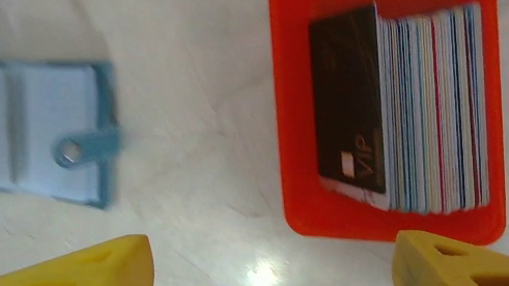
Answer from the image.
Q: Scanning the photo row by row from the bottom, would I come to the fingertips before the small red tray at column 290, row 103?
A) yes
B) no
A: A
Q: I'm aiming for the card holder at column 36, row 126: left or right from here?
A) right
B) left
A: B
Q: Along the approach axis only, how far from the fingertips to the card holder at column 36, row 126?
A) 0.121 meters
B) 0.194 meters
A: B
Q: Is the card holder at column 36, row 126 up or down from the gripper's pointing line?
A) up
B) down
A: B
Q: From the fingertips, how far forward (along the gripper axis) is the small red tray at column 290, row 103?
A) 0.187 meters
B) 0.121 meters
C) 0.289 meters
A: B
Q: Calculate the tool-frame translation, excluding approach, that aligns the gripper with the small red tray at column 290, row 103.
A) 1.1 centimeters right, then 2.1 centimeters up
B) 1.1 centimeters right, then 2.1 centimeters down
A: B
